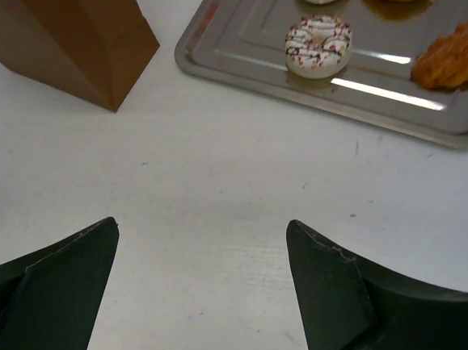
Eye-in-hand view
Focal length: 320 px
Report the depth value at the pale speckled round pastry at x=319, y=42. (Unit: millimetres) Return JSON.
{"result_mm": 322}
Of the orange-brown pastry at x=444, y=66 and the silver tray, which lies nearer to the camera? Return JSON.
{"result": "orange-brown pastry"}
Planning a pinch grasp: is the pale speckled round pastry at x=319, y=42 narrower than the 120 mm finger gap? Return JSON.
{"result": true}
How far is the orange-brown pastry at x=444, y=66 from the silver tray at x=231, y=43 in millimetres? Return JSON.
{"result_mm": 225}
